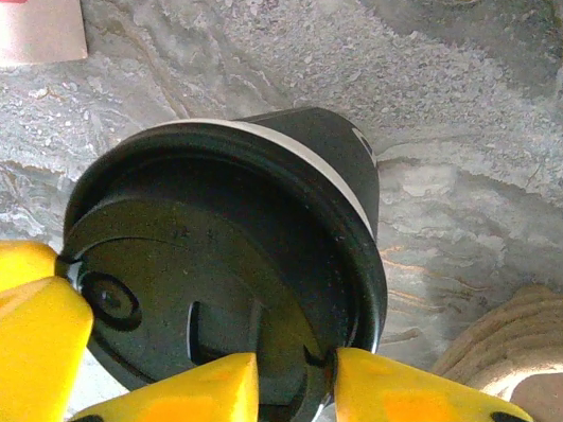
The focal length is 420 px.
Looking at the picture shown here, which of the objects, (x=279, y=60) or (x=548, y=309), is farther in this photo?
(x=279, y=60)

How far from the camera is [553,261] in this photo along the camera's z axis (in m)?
0.188

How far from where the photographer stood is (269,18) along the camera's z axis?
0.622 ft

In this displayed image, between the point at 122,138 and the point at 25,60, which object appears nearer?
the point at 25,60

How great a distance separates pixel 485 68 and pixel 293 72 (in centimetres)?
8.3

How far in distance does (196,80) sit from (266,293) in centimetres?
15.5

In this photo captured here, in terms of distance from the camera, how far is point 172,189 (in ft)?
0.301

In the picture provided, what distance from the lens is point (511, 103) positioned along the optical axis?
0.558 ft

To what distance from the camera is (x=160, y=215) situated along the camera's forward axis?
0.297 feet

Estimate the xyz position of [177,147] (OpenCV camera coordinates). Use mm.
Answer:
(-25, -15, 99)

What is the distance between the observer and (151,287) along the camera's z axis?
4.06 inches

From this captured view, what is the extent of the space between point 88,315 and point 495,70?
0.567ft

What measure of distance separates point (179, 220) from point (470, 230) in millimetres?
155

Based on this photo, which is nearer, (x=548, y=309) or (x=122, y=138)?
(x=548, y=309)

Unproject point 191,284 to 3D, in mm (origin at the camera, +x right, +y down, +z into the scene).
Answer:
(-21, 17, 98)

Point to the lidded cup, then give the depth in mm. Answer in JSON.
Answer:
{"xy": [215, 277], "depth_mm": 94}

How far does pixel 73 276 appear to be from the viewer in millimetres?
110

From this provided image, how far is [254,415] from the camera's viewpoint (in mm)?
88
